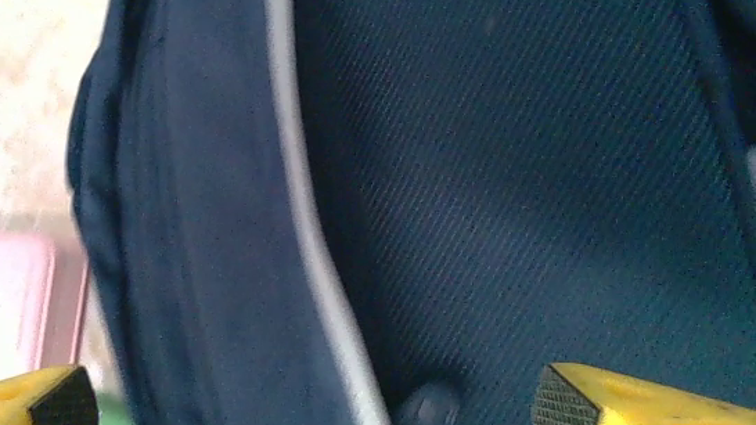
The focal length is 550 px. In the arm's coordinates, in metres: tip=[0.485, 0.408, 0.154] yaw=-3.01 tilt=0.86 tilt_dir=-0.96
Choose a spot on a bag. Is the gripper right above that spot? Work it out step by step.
Bag: at (413, 130)
Spot straight below the gripper: (430, 374)
Offset right in the picture ≈ 0.002 m
Offset up in the picture ≈ 0.069 m
Picture right, in the arm's axes = (cos(yaw), sin(yaw)) = (cos(-3.01), sin(-3.01)) = (-0.991, -0.131)
Picture up, in the arm's axes = (-sin(yaw), cos(yaw)) = (0.131, -0.991)
Move = offset right × picture right + offset up × picture up = 0.002 × (-0.991, -0.131) + 0.069 × (0.131, -0.991) = (0.007, -0.069) m
Goal = tip + move = (0.485, 0.408) + (0.007, -0.069) = (0.492, 0.339) m
Distance to move = √(0.007² + (-0.069)²) = 0.069 m
Lined up (within 0.02 m)? 0.069 ≥ 0.02, so no
